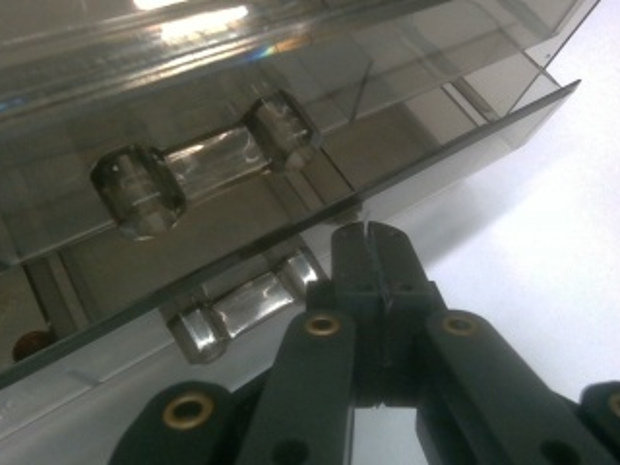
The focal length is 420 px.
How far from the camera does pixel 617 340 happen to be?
161 mm

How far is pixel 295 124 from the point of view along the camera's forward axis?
70 millimetres

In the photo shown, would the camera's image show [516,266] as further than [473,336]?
Yes

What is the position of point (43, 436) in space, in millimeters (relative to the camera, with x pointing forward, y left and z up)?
(112, 70, -54)

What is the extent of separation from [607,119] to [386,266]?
0.20 m

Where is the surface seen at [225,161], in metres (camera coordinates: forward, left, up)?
(0.069, 0.014, 0.012)

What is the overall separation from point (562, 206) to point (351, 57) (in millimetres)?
156

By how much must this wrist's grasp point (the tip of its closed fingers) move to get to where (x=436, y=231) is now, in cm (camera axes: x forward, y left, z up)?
(5.7, -3.8, 0.8)

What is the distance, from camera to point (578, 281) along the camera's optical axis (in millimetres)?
170

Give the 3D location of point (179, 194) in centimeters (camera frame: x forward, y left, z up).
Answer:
(6.4, 1.9, 0.6)

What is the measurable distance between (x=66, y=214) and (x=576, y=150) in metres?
0.22

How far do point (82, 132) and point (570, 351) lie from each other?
174mm

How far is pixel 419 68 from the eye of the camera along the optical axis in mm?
94

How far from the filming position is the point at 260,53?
0.06 m

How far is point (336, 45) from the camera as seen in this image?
2.80 inches

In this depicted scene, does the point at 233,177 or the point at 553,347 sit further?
the point at 553,347

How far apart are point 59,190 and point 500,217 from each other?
16.6cm

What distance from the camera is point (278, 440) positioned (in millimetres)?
49

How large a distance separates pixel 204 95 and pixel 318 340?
41 millimetres

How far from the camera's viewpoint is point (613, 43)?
247 mm

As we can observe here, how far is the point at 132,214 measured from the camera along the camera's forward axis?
6.1 centimetres

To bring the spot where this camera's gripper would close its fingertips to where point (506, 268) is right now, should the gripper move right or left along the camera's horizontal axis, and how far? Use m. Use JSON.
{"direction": "right", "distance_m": 0.067}

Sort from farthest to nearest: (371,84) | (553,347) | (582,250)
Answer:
(582,250) > (553,347) > (371,84)

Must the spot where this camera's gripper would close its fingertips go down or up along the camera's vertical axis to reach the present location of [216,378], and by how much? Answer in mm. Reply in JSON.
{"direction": "down", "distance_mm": 34}

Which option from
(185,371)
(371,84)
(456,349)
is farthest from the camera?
(185,371)

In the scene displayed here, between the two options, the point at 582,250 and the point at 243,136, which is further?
the point at 582,250

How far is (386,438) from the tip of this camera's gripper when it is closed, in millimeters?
63
